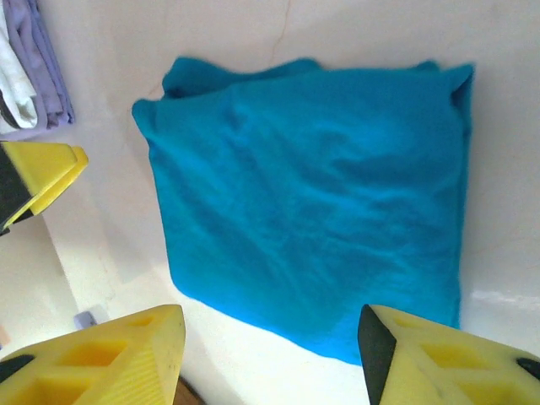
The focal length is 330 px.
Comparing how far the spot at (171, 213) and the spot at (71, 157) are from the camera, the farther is the spot at (171, 213).
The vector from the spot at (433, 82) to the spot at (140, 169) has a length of 31.8cm.
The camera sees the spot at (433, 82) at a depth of 13.4cm.
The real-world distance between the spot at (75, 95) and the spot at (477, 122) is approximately 43.3cm.
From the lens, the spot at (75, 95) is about 41.0cm away.
